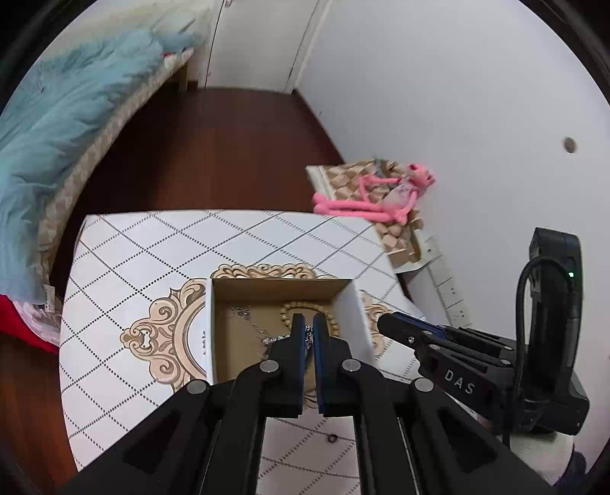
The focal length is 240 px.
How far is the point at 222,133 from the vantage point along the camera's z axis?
1.254m

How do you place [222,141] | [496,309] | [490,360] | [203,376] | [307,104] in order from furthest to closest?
[307,104] → [222,141] → [496,309] → [203,376] → [490,360]

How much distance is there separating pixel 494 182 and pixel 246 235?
0.709m

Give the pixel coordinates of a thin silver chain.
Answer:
(308, 337)

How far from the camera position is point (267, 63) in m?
1.582

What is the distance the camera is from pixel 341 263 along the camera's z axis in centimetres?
39.3

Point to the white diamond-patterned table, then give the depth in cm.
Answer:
(134, 267), 27.2 cm

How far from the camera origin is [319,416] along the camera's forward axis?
0.251 m

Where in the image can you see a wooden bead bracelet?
(305,305)

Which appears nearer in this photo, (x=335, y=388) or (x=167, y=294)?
(x=335, y=388)

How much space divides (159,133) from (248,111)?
0.720 metres

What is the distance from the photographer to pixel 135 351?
219 mm

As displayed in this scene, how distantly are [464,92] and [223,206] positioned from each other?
107.2cm

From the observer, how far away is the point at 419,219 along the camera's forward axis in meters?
0.813

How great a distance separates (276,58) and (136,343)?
235.9 cm

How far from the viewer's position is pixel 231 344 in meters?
0.269

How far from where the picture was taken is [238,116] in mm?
1423

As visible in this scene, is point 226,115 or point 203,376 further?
point 226,115

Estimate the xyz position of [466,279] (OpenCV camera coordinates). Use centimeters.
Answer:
(52.9, 7.0, 64.6)

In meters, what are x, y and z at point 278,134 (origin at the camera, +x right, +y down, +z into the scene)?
(-0.191, -0.842, 1.418)

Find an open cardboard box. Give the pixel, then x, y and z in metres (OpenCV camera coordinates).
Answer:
(352, 316), at (0.058, 0.074, 0.289)
